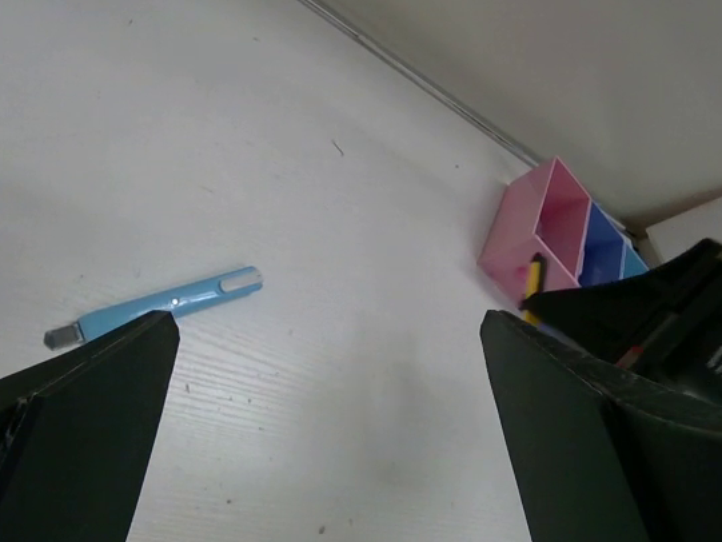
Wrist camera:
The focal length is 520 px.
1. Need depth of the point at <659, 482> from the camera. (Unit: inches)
about 2.7 inches
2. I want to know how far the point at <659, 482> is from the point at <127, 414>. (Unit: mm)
about 104 millimeters
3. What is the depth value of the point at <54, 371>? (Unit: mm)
about 96 millimeters
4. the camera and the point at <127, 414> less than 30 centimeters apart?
yes
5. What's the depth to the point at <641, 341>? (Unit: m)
about 0.296 meters
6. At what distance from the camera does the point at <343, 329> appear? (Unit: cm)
about 42.0 centimeters
